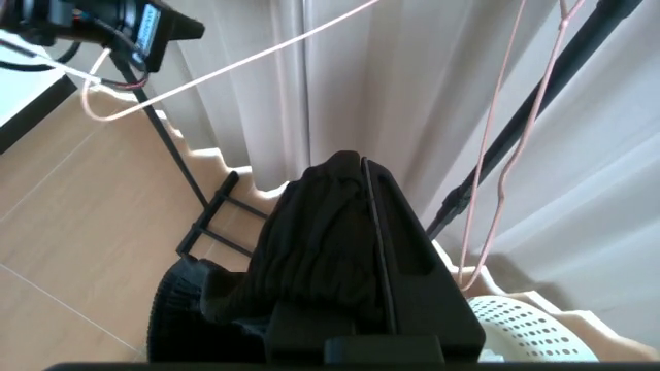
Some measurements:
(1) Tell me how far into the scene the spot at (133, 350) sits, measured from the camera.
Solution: about 112.3 centimetres
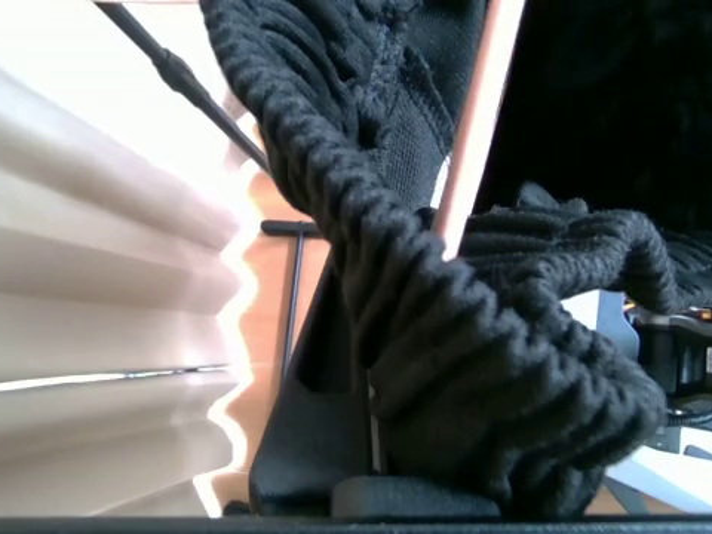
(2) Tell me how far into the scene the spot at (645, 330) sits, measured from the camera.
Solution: about 92.6 centimetres
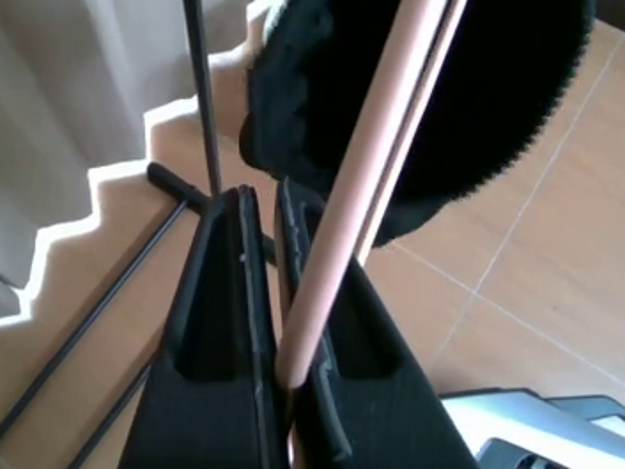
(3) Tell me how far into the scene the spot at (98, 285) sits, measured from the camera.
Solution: about 127.2 centimetres
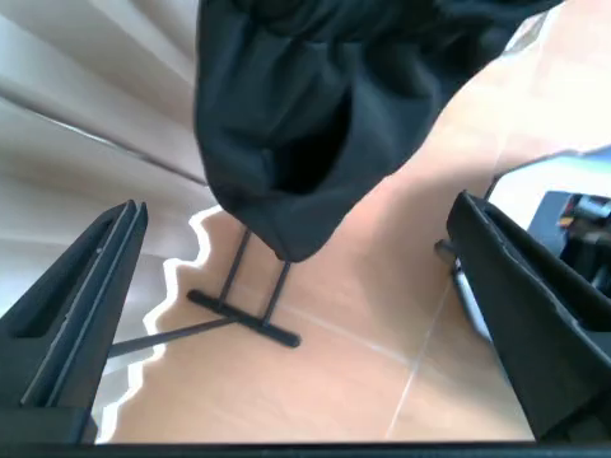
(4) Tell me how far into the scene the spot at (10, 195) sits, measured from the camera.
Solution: about 63.6 centimetres
